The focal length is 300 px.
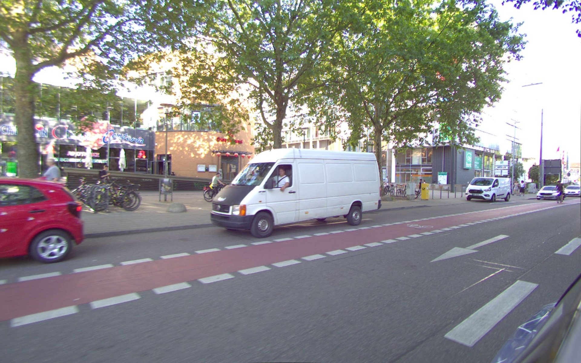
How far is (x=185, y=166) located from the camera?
37.2 m

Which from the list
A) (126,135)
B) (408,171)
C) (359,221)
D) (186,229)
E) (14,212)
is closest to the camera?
(14,212)

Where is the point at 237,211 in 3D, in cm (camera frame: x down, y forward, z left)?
(85, 782, 129)

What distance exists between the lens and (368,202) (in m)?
11.0

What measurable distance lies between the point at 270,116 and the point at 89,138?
2422 cm

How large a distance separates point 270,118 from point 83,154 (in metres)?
24.5

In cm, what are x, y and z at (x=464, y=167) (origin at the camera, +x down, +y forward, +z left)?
(-161, 4603, -2724)

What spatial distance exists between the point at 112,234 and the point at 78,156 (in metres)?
31.8

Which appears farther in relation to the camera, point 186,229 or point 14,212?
point 186,229

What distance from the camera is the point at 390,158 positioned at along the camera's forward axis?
56.7 meters

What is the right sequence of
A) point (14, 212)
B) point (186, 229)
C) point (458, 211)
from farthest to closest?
point (458, 211) > point (186, 229) > point (14, 212)

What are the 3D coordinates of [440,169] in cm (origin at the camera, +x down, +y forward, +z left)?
(-127, 4686, -2398)

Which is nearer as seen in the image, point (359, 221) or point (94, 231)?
point (94, 231)

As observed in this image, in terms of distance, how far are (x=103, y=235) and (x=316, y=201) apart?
19.6ft

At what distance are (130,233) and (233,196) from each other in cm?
298

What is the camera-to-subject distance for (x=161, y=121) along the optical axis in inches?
1500

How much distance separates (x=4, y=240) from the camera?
4.97 m

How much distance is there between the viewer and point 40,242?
19.2ft

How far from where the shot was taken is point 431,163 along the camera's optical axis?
158 feet

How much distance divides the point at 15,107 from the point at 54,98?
176 cm

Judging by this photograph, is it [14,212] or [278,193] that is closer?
[14,212]

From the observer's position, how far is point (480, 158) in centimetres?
5195

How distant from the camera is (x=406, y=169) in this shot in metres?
55.4
